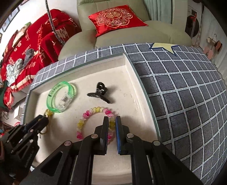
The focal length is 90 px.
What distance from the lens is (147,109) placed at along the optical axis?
0.11m

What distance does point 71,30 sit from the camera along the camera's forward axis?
78.3 cm

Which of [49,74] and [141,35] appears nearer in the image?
[49,74]

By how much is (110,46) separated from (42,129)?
27.8 cm

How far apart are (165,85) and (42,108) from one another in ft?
0.96

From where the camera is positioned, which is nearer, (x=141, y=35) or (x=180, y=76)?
(x=180, y=76)

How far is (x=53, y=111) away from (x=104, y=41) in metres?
0.48

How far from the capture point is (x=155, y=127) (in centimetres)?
9.1

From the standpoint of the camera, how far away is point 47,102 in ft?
0.53

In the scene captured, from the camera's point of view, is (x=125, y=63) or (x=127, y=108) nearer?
(x=127, y=108)

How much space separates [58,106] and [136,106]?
0.474 ft

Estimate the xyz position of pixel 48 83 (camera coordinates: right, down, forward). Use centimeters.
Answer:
(-16.2, -3.6, 18.3)

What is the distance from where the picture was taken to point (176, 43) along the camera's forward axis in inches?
13.90

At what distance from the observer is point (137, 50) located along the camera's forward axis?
209 millimetres

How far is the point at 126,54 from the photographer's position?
15.2 cm

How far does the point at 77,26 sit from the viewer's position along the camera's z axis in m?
0.92

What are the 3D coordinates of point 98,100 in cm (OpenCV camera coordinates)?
(-2.3, 0.6, 15.5)
